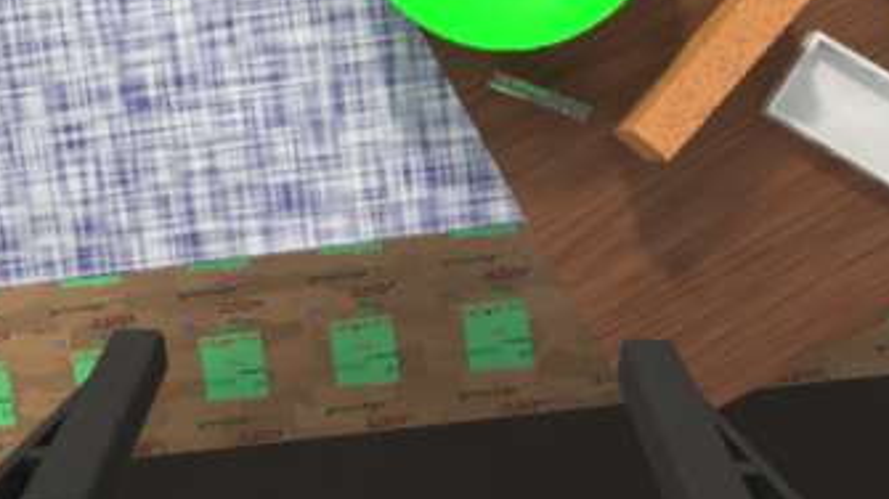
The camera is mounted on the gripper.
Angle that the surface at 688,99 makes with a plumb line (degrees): 90
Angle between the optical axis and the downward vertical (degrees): 8
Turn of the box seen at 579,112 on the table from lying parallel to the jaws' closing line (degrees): 20
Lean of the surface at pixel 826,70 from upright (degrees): 89
